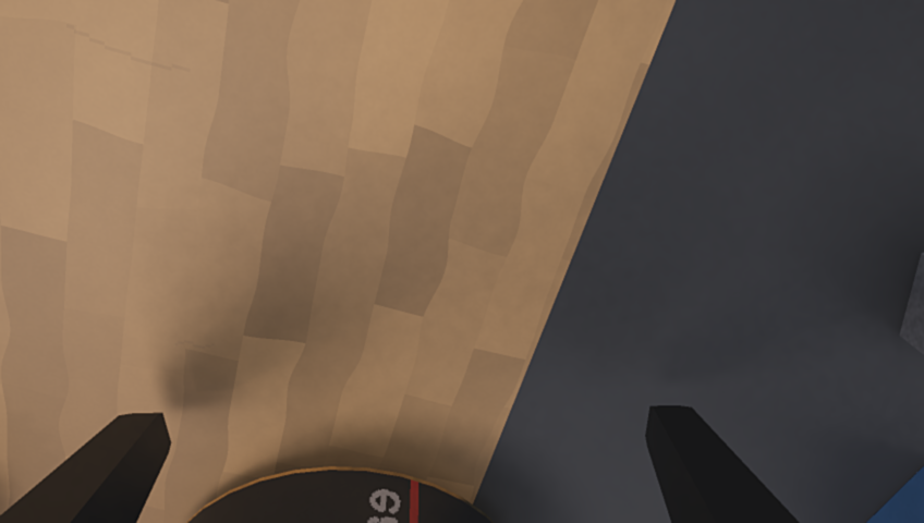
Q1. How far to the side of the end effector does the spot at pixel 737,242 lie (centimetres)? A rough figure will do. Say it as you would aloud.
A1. Six centimetres to the right.

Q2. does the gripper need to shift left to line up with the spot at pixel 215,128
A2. Yes.

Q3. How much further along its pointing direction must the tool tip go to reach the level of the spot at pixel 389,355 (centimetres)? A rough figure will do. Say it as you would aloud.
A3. One centimetre.

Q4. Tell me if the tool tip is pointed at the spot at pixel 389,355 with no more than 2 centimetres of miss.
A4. Yes.

